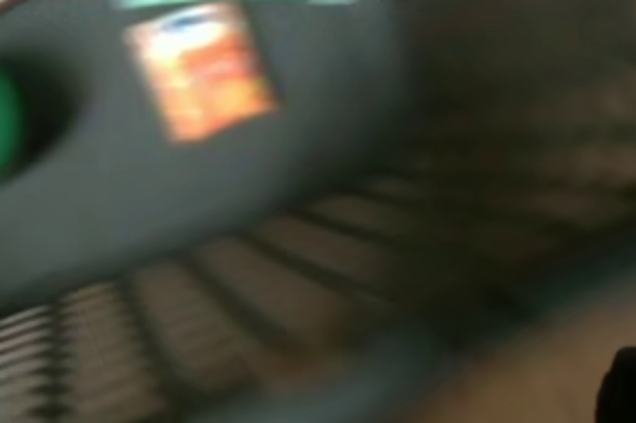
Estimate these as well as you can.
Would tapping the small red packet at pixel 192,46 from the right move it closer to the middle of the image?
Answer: no
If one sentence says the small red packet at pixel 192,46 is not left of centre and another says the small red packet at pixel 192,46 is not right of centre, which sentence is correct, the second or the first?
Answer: the second
